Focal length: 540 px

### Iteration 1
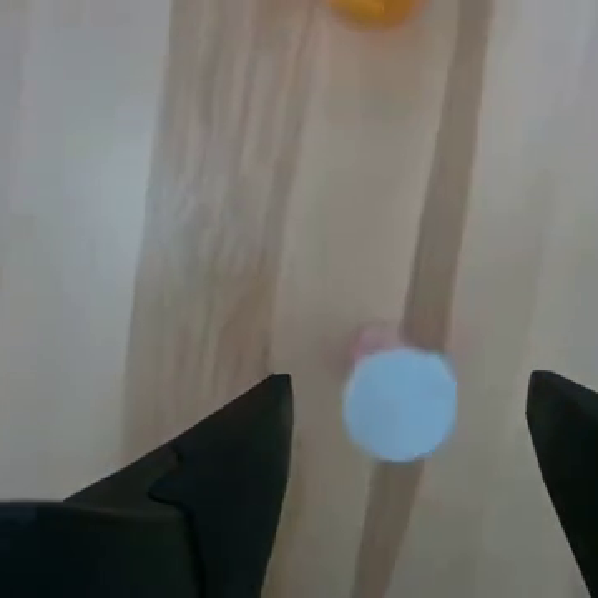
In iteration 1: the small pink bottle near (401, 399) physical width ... 3 cm

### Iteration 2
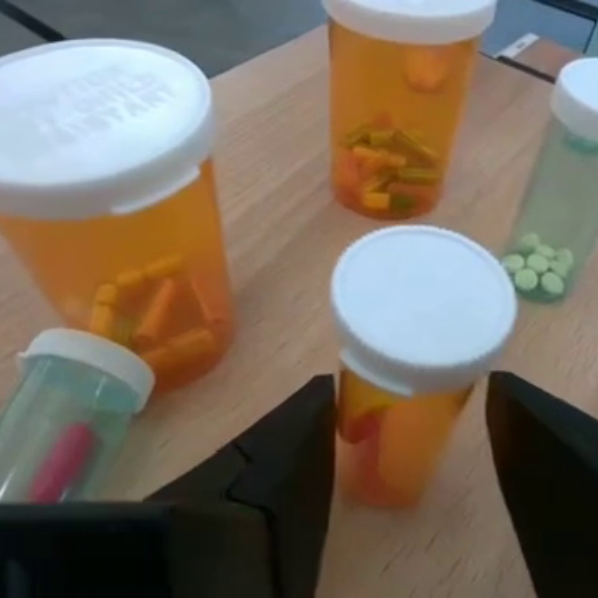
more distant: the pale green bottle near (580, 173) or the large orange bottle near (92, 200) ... The pale green bottle
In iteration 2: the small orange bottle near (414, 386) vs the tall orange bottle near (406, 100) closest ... The small orange bottle
